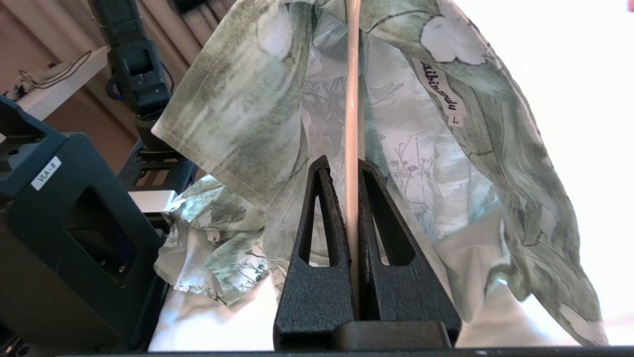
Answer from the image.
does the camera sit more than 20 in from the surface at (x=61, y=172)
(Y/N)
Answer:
N
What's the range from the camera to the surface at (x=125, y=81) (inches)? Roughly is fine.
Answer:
22 in
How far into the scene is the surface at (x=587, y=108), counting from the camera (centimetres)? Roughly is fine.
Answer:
38 cm
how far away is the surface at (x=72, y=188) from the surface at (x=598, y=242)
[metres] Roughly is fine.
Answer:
0.52 m
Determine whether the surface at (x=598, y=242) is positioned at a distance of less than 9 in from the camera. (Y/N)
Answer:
N
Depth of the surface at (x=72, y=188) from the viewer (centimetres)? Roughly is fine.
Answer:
34 cm
